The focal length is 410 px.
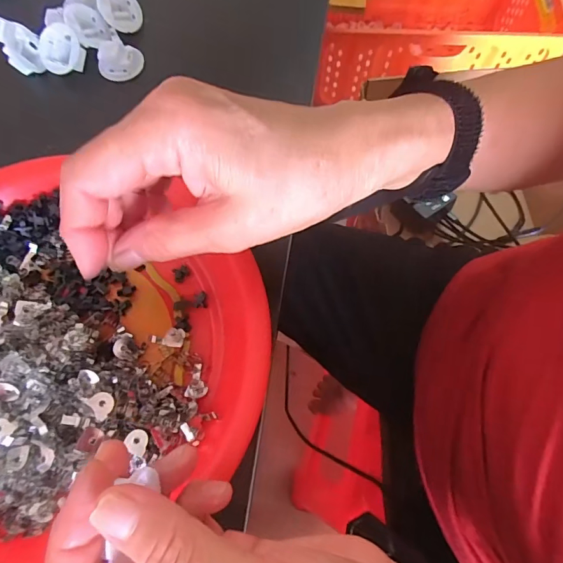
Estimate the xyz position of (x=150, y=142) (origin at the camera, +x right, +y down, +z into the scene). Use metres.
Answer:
(-0.047, -0.050, 0.147)

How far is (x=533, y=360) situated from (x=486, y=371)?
0.134ft

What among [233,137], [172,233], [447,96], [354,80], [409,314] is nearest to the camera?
[233,137]

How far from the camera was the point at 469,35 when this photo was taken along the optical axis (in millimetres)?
917

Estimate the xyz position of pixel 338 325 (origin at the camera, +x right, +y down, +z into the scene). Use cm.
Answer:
(6.3, 4.9, 45.8)

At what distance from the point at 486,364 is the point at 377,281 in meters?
0.189

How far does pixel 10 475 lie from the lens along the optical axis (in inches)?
8.02

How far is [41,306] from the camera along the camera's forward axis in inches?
9.32

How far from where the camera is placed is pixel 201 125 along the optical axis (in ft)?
0.484

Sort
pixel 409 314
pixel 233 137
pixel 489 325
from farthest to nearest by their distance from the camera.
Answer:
pixel 409 314, pixel 489 325, pixel 233 137

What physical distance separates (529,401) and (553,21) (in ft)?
4.223

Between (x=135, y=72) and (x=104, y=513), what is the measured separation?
296mm

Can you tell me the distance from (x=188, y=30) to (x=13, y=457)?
1.638 ft

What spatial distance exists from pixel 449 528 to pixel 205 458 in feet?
0.693

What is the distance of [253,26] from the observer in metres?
0.510

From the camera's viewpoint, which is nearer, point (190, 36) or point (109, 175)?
point (109, 175)

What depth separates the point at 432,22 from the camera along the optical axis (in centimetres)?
131.5

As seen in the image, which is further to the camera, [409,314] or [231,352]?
[409,314]

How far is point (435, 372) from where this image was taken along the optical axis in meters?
0.340

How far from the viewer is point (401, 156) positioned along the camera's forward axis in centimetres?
18.1

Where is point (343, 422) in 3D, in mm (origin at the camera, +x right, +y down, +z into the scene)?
(111, 252, 737)

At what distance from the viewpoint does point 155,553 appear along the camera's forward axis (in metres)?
0.124

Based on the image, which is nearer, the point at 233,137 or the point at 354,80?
the point at 233,137
